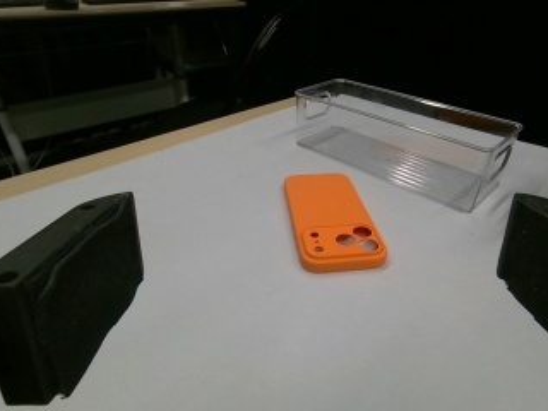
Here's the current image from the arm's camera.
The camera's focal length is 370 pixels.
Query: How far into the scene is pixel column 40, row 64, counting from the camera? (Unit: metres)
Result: 1.596 metres
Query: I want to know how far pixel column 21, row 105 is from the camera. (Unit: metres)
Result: 1.498 metres
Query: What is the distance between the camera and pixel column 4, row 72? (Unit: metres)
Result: 1.518 metres
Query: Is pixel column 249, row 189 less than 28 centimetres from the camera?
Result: no
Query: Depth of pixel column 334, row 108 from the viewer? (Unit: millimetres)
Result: 449 millimetres
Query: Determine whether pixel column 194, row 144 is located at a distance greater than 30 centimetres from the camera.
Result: yes
